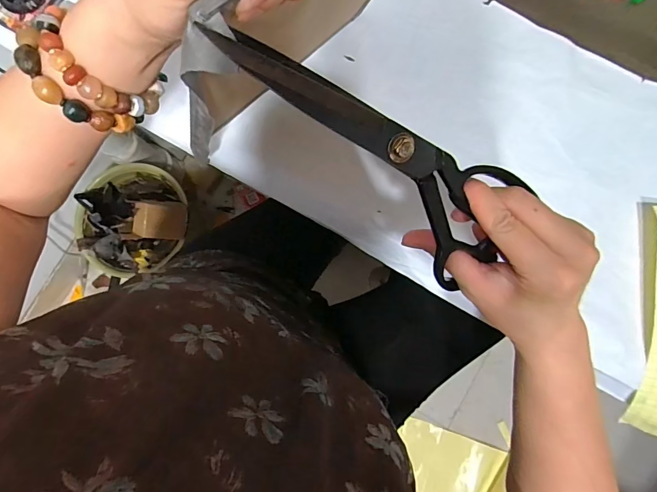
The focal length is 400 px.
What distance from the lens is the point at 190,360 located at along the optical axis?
0.240 meters

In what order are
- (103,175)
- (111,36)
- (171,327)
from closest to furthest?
(111,36) < (171,327) < (103,175)

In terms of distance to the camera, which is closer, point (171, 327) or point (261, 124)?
point (171, 327)

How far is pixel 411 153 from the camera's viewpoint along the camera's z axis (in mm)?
217

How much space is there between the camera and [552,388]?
298mm

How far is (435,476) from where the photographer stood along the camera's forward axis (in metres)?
1.136

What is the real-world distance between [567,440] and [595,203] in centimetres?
27.7

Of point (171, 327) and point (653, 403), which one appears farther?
point (653, 403)

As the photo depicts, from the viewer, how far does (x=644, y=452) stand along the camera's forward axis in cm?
107.7

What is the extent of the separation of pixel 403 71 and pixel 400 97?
33 mm

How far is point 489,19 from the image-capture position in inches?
18.44

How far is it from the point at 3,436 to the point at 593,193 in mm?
544

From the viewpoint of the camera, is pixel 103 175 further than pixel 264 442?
Yes

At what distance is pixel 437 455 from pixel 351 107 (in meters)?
1.173

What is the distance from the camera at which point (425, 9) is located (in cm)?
47.5

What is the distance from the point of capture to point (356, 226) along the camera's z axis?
0.464m

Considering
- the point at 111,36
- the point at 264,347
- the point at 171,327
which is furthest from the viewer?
the point at 264,347

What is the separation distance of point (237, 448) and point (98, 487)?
0.070 meters

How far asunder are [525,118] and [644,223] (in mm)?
169

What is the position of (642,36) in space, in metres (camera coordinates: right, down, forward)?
(0.359, -0.241, 0.465)

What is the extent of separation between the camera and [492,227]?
24.3 centimetres

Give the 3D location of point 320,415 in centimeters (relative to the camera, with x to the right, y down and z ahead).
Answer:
(-0.6, 11.2, 27.2)

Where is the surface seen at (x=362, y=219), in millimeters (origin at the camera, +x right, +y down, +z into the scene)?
(38, -31, 461)
